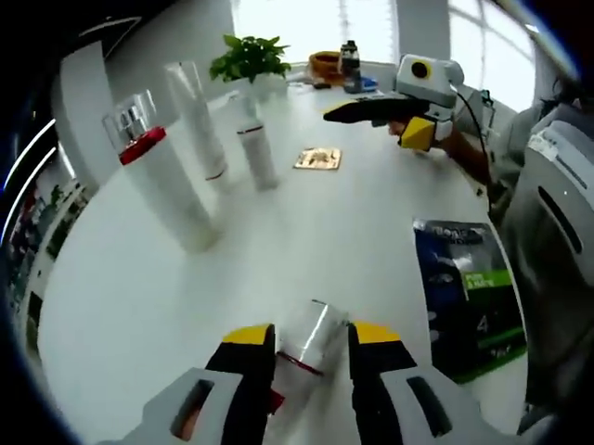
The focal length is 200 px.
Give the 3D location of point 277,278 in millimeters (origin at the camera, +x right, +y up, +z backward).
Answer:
(-24, -38, -163)

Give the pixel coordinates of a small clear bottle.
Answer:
[304,343]

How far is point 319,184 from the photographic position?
0.240 m

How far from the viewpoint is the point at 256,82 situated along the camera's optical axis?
617 millimetres

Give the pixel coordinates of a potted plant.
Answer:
[248,57]

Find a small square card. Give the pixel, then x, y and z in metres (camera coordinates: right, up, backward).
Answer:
(317,158), at (0.017, 0.111, -0.278)

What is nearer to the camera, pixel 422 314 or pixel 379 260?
pixel 422 314

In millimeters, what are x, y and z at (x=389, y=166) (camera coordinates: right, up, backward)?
(119, 98, -255)

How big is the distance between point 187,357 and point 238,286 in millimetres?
82

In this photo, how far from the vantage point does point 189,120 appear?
0.157 m

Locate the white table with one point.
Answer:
[138,286]

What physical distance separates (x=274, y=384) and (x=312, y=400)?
3.8 cm

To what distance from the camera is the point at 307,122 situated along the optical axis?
403mm

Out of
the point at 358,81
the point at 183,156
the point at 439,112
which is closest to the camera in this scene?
the point at 439,112

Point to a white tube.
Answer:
[199,120]

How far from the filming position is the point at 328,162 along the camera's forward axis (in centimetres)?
26.8

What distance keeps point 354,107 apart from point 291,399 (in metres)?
0.260

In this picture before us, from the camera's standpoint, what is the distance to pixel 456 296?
124 mm

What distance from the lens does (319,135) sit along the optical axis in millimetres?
343

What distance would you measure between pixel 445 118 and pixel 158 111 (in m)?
2.941

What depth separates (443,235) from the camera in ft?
0.548

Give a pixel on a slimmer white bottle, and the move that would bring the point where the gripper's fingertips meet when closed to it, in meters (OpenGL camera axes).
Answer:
(256, 148), offset (-0.053, 0.144, -0.074)

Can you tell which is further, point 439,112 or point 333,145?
point 333,145
